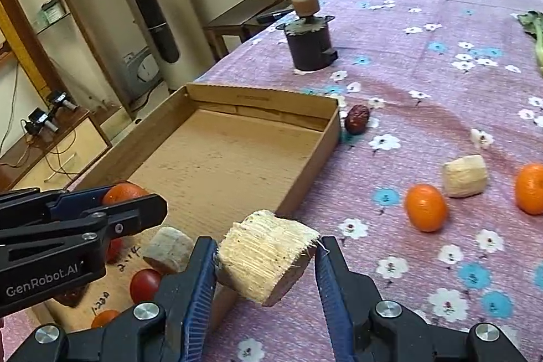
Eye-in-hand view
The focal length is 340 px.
Prompt: If a robot asked for the item further right, in the camera's view, chose wrongly, which did it take, the pale sugarcane chunk or the red date?
Response: The pale sugarcane chunk.

Prompt: A tool is carried from the red date straight over to the pale sugarcane chunk. Does it head left or right in the picture?
Response: Left.

